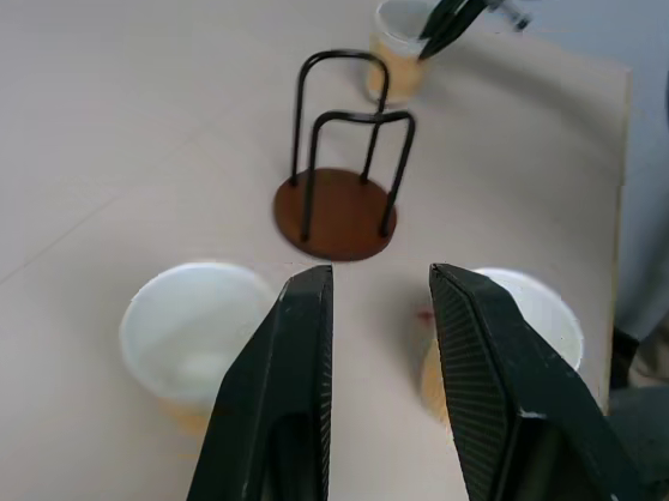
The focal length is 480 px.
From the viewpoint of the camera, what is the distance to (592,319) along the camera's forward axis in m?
0.358

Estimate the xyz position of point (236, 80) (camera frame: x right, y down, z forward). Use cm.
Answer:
(-10.5, -18.2, 50.3)

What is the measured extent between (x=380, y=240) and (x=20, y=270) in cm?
25.9

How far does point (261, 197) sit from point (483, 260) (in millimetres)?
188

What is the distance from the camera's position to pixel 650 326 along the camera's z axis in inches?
42.39

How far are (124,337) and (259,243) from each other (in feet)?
0.540

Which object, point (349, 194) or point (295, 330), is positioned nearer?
point (295, 330)

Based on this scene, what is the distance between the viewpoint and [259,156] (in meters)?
0.428

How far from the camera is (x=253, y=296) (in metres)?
0.242

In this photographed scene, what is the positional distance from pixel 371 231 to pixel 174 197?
162 mm

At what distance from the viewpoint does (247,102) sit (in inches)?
18.85

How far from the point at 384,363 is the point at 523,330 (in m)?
0.247

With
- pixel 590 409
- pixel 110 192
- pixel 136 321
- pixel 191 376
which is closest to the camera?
pixel 590 409

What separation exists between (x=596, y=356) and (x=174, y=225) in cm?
32.8

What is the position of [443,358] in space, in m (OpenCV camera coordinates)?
(0.022, 0.022, 0.096)

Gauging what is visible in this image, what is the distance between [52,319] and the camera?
30.2cm

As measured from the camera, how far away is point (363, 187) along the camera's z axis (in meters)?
0.408

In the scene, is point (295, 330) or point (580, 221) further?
point (580, 221)

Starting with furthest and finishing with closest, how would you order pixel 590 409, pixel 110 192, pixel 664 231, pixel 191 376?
pixel 664 231
pixel 110 192
pixel 191 376
pixel 590 409

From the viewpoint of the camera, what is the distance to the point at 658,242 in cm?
93.3

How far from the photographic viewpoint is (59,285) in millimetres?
319

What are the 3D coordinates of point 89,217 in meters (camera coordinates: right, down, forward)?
(-0.189, -0.025, 0.361)

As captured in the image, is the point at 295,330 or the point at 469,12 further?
the point at 469,12
